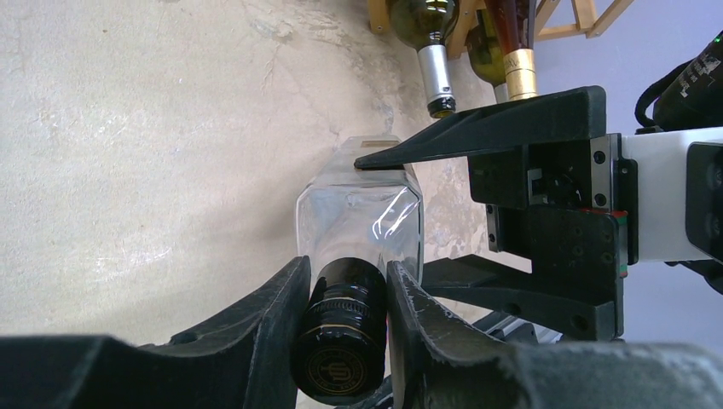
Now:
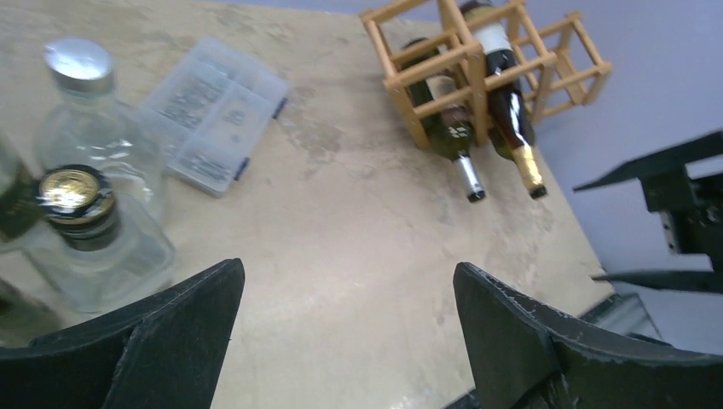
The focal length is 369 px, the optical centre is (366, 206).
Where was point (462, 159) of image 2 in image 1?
[433, 47]
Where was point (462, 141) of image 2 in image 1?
[438, 21]
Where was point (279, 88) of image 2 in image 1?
out of view
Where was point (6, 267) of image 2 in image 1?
out of view
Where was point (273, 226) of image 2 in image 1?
[68, 56]
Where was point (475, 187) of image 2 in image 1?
[444, 92]
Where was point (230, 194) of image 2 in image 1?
out of view
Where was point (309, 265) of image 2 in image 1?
[137, 148]
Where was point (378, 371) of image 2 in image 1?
hidden
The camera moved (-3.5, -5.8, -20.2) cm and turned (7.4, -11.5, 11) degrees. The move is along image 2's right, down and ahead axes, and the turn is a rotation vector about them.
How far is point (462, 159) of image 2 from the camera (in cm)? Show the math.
Match in image 1: (433, 47)
Lens distortion: small
Without the rotation = (433, 47) rotated by (-7.4, 11.5, -11) degrees = (480, 78)
Shift in y = 78 - 159 = -81 px
Pixels from centre = 78 - 206 = -128 px
Depth = (focal length · move down - pixels from centre · move ahead) / shift = (369 · (-5.8) - (-128) · (-20.2)) / (-81) = (-2140.2 - 2585.6) / (-81) = -4725.8 / (-81) = 58.3 cm
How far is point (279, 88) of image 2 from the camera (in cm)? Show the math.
Match in image 1: out of view, so can't triangulate
Depth by eye ≈ 53.2 cm
